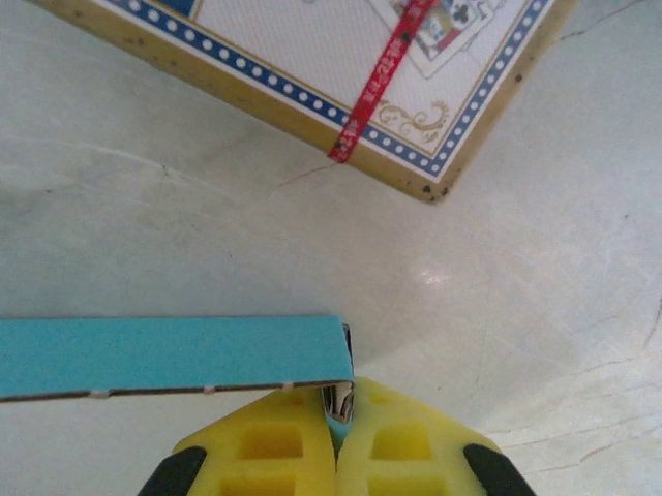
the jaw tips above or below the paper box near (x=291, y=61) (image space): below
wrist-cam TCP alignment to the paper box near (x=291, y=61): left by 0.6 cm / up by 7.1 cm
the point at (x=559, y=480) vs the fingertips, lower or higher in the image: lower
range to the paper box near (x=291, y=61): 5.3 cm
